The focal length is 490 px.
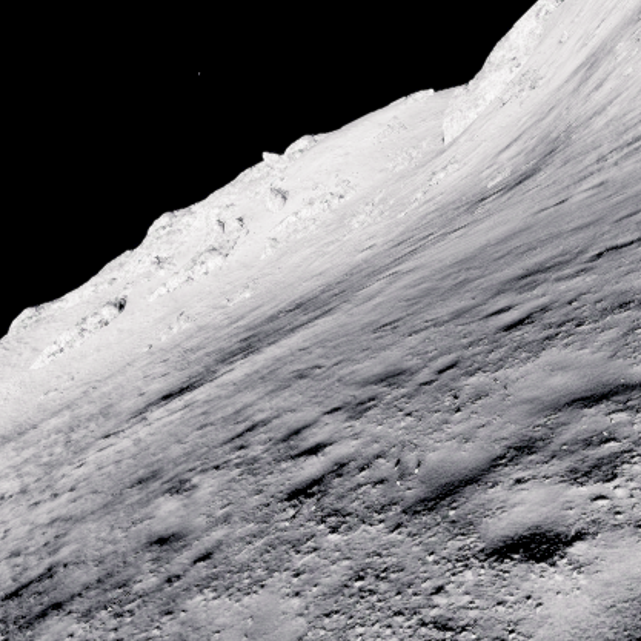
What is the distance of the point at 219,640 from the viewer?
13.3 ft

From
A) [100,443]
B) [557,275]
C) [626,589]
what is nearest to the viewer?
[626,589]

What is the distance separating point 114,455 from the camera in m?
16.7

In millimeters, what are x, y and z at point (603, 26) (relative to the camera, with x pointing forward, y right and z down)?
(33859, 19483, -20018)

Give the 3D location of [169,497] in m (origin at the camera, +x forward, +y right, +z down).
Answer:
(8.44, -2.55, 3.05)

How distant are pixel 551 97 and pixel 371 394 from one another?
3410 centimetres

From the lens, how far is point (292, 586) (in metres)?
4.21

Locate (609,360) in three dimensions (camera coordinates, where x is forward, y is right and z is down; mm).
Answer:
(4988, 3083, 432)

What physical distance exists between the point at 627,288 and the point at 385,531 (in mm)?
4953

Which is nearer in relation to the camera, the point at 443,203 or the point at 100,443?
the point at 100,443

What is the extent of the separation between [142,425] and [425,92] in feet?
211

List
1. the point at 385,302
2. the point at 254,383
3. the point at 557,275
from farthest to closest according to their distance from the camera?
the point at 385,302
the point at 254,383
the point at 557,275

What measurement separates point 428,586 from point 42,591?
6854 millimetres

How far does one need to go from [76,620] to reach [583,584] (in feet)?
19.2

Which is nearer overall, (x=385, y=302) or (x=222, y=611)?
(x=222, y=611)

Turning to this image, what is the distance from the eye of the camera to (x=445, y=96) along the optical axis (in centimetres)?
6546

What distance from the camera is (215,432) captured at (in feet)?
36.6

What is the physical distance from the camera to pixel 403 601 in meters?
3.33

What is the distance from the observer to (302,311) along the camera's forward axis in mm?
26932

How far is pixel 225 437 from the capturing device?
10.3 metres

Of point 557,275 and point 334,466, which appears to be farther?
point 557,275

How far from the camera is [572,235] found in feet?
35.7

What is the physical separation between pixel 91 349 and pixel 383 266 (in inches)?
1787
